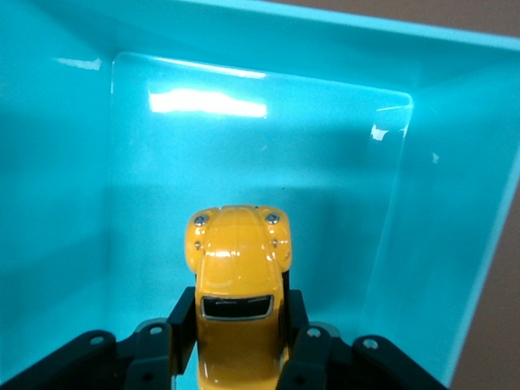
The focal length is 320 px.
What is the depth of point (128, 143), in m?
0.241
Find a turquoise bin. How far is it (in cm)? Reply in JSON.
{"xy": [150, 113], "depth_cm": 23.5}
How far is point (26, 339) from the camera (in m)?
0.180
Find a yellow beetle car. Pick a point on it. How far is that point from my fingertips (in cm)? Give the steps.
Where the fingertips would meet: at (242, 317), depth ≈ 16.4 cm
Yellow beetle car: at (237, 248), depth ≈ 12.9 cm
Ahead = object depth − fingertip depth = 12.9 − 16.4 = -3.5 cm
Right of the fingertips ≈ 0.0 cm
Down from the fingertips ≈ -4.2 cm
Distance = √(ahead² + right² + down²) = √((-3.5)² + 0.0² + (-4.2)²) = 5.5 cm
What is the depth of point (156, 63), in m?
0.227
